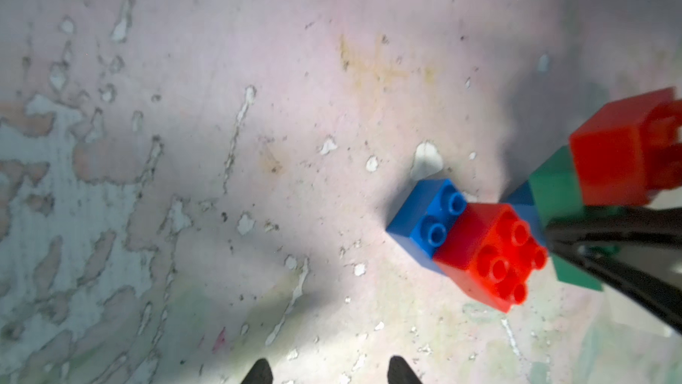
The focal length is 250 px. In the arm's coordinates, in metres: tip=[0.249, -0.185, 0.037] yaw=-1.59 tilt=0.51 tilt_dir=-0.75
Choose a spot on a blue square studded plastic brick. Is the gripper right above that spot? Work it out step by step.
Blue square studded plastic brick: pixel (425, 216)
Where the gripper would land: (311, 328)
Error right in the picture: about 0.046 m
Error up in the picture: about 0.048 m
Picture right, in the arm's axes = (cos(yaw), sin(yaw)) = (cos(-1.59), sin(-1.59)) = (-0.019, -1.000)
Picture up, in the arm's axes = (-sin(yaw), cos(yaw)) = (1.000, -0.019)
Move = error right * picture right + error up * picture up = 0.046 * (-0.019, -1.000) + 0.048 * (1.000, -0.019) = (0.047, -0.047) m
Goal = tip + move = (0.249, -0.185) + (0.047, -0.047) = (0.296, -0.232) m
Distance to move = sqrt(0.047^2 + (-0.047)^2) = 0.066 m
Lined up (within 0.02 m)? 0.066 >= 0.02, so no
